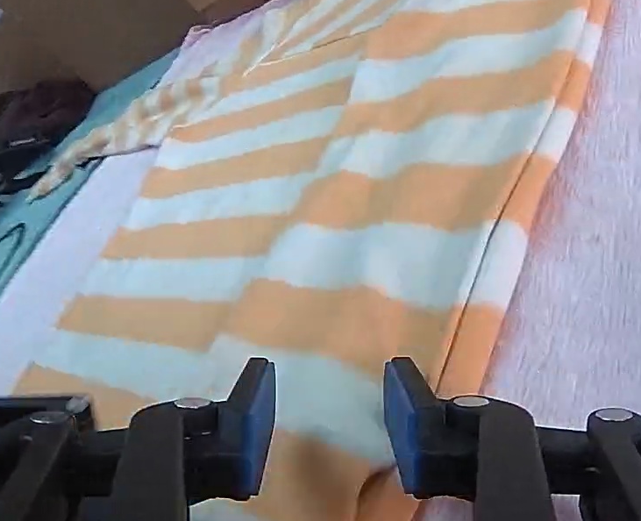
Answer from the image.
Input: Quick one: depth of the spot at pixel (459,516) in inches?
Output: 5.4 in.
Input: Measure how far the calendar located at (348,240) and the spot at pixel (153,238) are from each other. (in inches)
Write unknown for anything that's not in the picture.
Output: unknown
